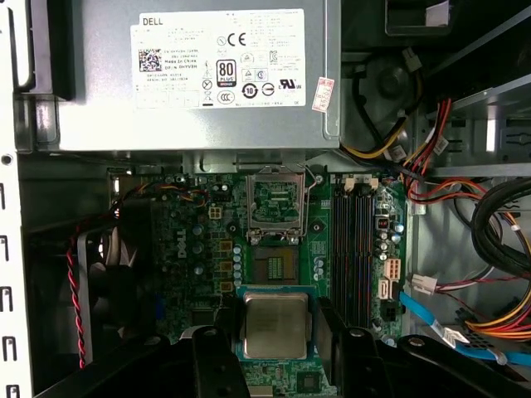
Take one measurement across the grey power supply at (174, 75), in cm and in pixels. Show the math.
Actual size ≈ 11.9 cm
Endpoints: (75, 75), (339, 75)
Apparent size = 339 - 75 = 264 px
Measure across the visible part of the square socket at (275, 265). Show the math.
Actual size ≈ 4.1 cm
Endpoints: (253, 265), (299, 265)
Apparent size = 299 - 253 = 46 px
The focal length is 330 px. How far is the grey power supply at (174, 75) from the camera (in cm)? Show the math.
Depth = focal length × actual size / apparent size = 330 × 11.9 / 264 = 14.9 cm
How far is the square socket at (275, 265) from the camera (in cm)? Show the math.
Depth = focal length × actual size / apparent size = 330 × 4.1 / 46 = 29.4 cm
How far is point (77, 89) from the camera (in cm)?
14.7
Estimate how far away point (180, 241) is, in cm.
29.6
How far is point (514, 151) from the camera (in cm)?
29.6
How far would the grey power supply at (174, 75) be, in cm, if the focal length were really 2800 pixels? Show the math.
Depth = focal length × actual size / apparent size = 2800 × 11.9 / 264 = 126.2 cm
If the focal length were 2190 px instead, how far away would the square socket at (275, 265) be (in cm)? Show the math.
Depth = focal length × actual size / apparent size = 2190 × 4.1 / 46 = 195.2 cm
